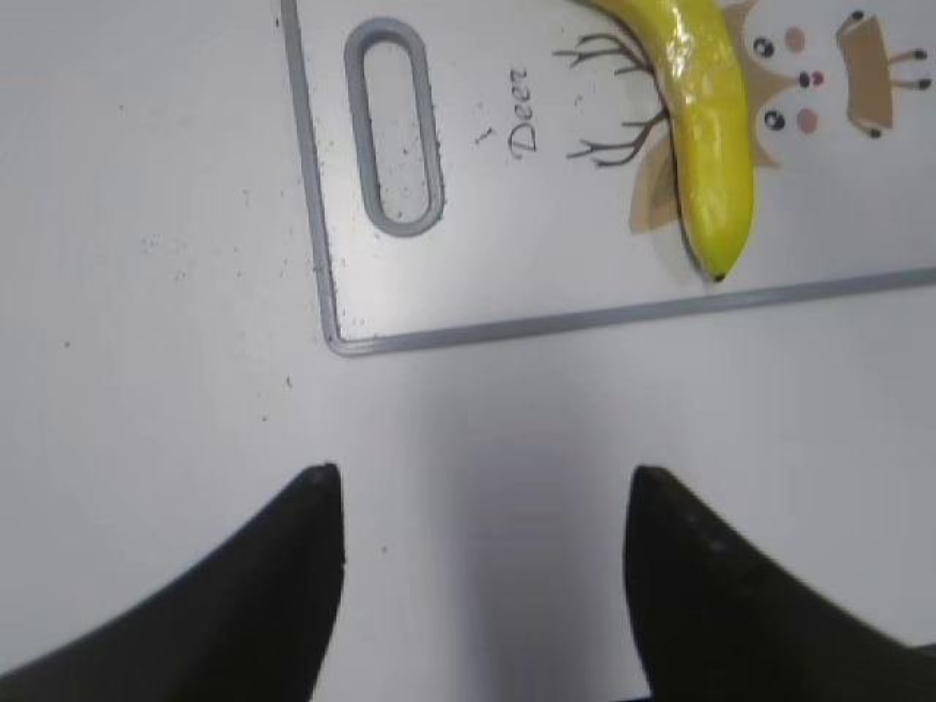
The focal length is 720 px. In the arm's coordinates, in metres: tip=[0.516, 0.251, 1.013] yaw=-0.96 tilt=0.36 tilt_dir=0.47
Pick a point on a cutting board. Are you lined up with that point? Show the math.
Cutting board: pixel (486, 138)
Where the gripper would land: (452, 395)
Gap right in the image ~ 0.016 m
Gap up in the image ~ 0.129 m
Image right, in the arm's axes = (cos(yaw), sin(yaw)) = (cos(-0.96), sin(-0.96)) = (0.574, -0.819)
Image up, in the arm's axes = (-sin(yaw), cos(yaw)) = (0.819, 0.574)
Move = gap right * image right + gap up * image up = 0.016 * (0.574, -0.819) + 0.129 * (0.819, 0.574) = (0.115, 0.061) m
New position = tip + move = (0.516, 0.251) + (0.115, 0.061) = (0.631, 0.312) m
Length of the move = sqrt(0.115**2 + 0.061**2) = 0.130 m
Lined up (within 0.02 m)? 0.130 >= 0.02, so no
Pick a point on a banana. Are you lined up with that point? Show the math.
Banana: pixel (683, 37)
Where the gripper would land: (452, 395)
Gap right in the image ~ 0.103 m
Gap up in the image ~ 0.167 m
Image right, in the arm's axes = (cos(yaw), sin(yaw)) = (cos(-0.96), sin(-0.96)) = (0.574, -0.819)
Image up, in the arm's axes = (-sin(yaw), cos(yaw)) = (0.819, 0.574)
Move = gap right * image right + gap up * image up = 0.103 * (0.574, -0.819) + 0.167 * (0.819, 0.574) = (0.196, 0.012) m
New position = tip + move = (0.516, 0.251) + (0.196, 0.012) = (0.712, 0.263) m
Length of the move = sqrt(0.196**2 + 0.012**2) = 0.196 m
Lined up (within 0.02 m)? 0.196 >= 0.02, so no
